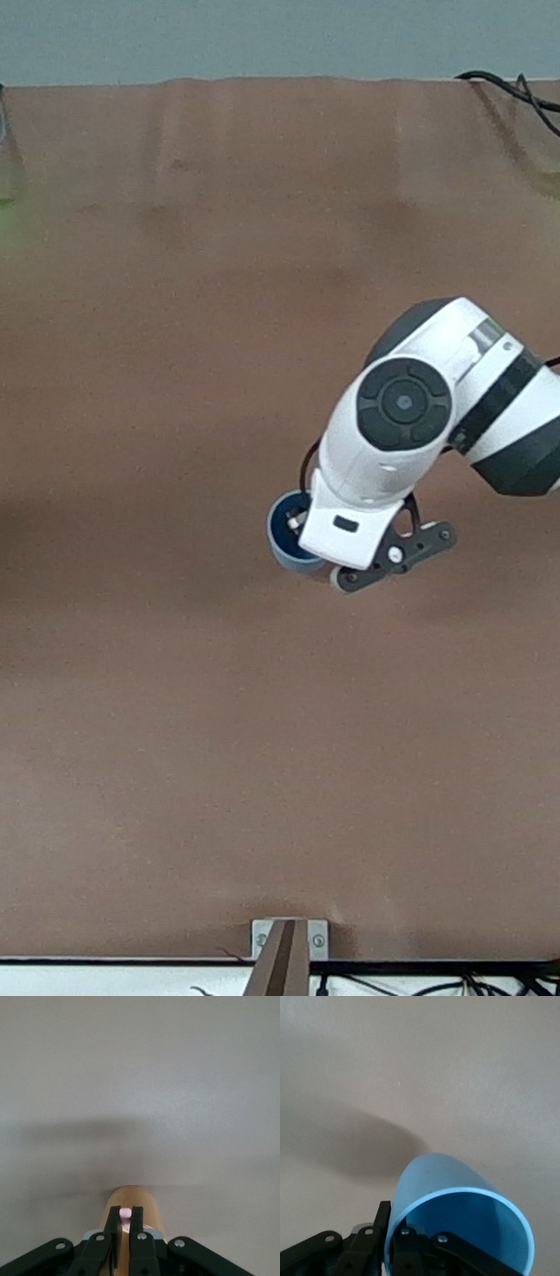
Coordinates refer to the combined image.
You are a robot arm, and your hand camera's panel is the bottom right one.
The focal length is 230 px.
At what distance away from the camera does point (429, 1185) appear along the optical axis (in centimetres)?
12.4

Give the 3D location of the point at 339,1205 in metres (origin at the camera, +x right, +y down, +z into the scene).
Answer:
(-0.094, 0.081, 0.258)

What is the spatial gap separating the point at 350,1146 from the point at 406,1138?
2.40 inches

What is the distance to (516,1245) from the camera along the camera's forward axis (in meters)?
0.130

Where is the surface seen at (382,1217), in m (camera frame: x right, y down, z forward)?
(-0.023, 0.050, 0.137)

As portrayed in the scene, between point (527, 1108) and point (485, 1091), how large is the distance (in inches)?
2.03

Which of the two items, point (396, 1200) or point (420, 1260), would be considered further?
point (396, 1200)

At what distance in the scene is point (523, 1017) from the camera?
22.9cm

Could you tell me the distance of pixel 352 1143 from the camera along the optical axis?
241 mm

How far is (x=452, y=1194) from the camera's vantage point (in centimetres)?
21.4

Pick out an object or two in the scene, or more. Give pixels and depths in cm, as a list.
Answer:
- blue cup (463, 1221): 18.0 cm

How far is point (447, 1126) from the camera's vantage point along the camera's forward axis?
0.814 ft

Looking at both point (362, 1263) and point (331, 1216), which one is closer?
point (362, 1263)

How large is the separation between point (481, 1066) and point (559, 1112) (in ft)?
0.342

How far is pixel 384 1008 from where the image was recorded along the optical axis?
0.696 feet

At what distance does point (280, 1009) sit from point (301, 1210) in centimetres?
21.2

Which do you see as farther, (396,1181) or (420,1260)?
(396,1181)

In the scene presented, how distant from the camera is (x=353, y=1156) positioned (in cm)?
24.5
